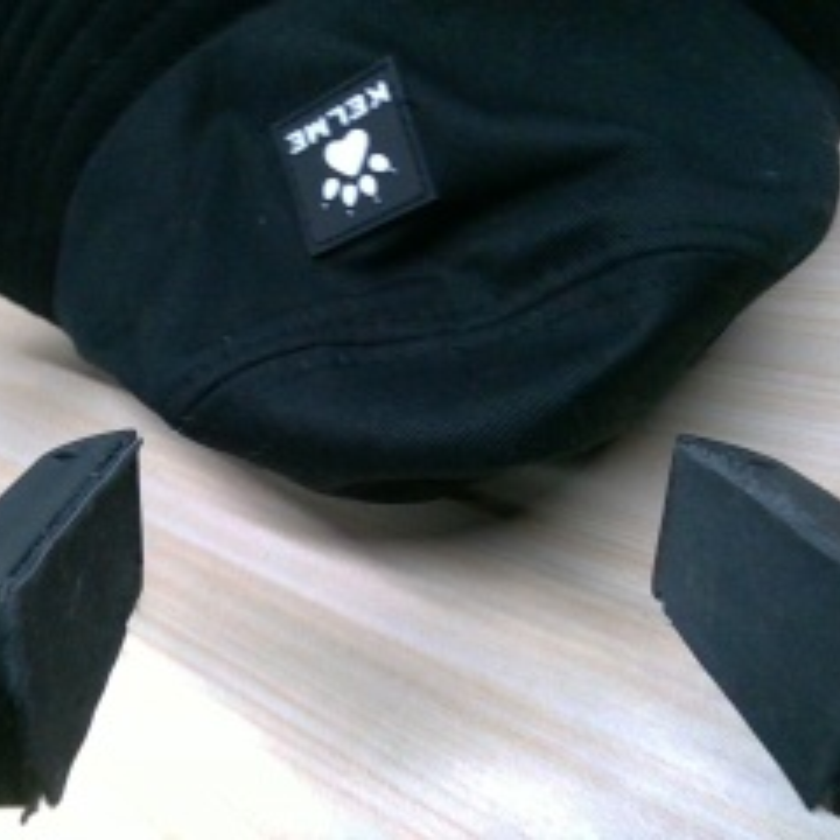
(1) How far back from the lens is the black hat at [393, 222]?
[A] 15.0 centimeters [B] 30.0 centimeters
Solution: A
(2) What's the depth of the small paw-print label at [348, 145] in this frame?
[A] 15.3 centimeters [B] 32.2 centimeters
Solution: A
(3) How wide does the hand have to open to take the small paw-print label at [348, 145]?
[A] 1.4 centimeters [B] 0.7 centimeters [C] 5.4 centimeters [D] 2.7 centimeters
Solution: D
